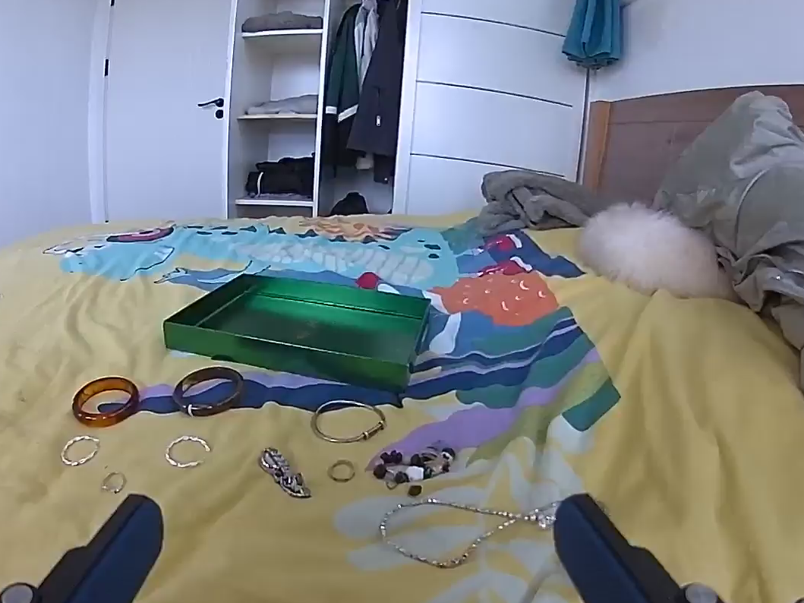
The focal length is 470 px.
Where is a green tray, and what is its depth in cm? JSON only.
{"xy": [351, 335], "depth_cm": 61.2}
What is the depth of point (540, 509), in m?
0.321
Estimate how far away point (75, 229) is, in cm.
129.3
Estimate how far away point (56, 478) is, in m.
0.333
